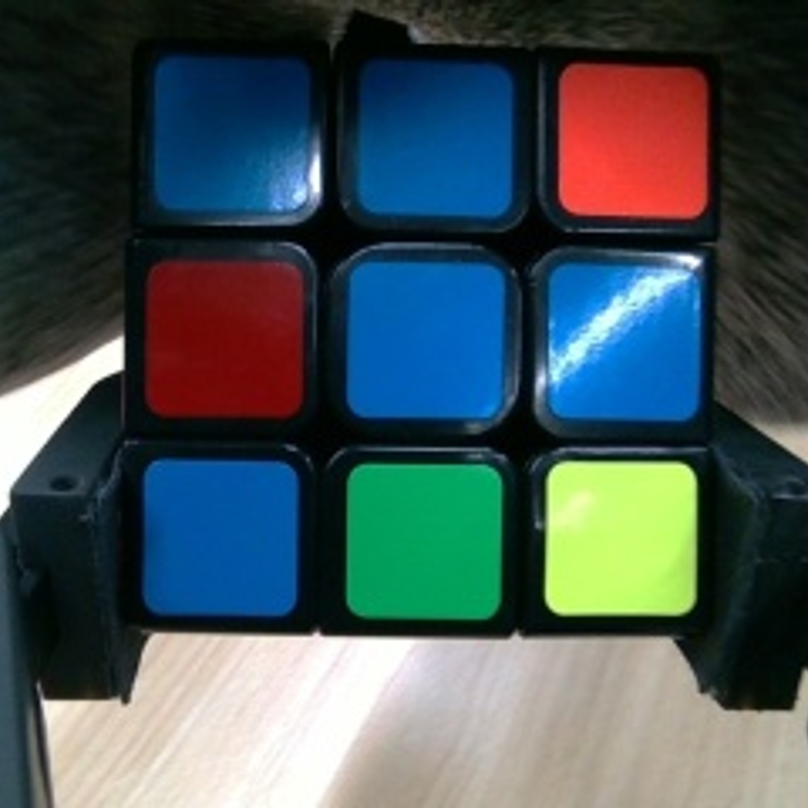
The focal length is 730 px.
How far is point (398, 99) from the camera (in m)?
0.077
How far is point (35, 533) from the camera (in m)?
0.073
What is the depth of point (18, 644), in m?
0.060
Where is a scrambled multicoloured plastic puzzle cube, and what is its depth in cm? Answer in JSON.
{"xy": [419, 297], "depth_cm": 7.7}
